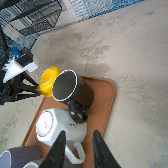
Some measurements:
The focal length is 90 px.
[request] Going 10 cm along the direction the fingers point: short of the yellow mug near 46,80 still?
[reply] Yes
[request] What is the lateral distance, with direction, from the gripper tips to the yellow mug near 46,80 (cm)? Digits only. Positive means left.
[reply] 9.1
